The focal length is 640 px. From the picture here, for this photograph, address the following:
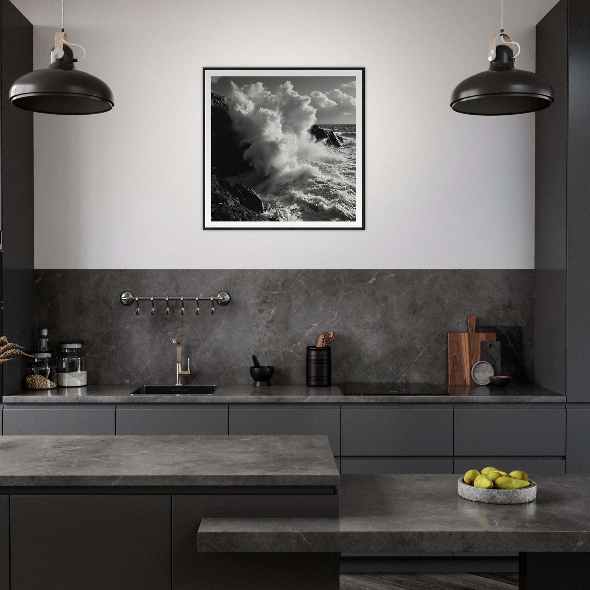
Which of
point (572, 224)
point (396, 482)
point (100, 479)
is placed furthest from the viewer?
point (572, 224)

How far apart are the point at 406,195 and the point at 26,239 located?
8.60 ft

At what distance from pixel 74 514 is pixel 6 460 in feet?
1.12

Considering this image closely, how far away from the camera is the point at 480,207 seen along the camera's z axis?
4.52 metres

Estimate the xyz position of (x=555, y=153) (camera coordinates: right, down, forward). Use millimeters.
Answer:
(1664, -907, 4127)

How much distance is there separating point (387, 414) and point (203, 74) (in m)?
2.64

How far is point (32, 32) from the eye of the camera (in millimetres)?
4486

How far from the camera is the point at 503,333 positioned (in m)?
4.49

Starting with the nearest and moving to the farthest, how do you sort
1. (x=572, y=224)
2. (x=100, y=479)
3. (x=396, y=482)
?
1. (x=100, y=479)
2. (x=396, y=482)
3. (x=572, y=224)

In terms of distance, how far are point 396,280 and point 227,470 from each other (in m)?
2.69

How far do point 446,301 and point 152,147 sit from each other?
2.33 m

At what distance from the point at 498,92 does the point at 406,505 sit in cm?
148

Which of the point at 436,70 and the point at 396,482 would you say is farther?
the point at 436,70

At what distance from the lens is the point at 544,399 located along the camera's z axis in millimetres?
3847

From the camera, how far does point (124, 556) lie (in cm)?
204

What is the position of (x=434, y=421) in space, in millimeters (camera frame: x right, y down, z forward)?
(832, 755, 3817)

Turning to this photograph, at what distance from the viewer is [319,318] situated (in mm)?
4481

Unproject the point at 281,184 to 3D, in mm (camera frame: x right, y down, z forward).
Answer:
(-93, -771, 4475)

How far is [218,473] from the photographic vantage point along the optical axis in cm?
202

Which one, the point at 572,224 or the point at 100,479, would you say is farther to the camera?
the point at 572,224

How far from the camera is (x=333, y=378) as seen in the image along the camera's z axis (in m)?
4.48

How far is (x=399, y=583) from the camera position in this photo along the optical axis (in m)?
3.67

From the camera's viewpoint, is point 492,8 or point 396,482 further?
point 492,8
